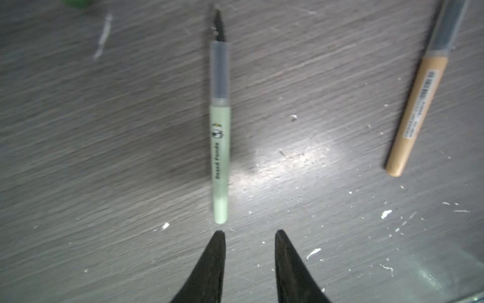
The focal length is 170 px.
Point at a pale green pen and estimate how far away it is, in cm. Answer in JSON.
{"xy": [219, 45], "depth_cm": 8.6}
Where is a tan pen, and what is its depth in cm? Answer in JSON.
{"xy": [432, 64], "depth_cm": 10.7}
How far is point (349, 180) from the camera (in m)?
0.139
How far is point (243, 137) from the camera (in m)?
0.114
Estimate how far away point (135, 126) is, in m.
0.102
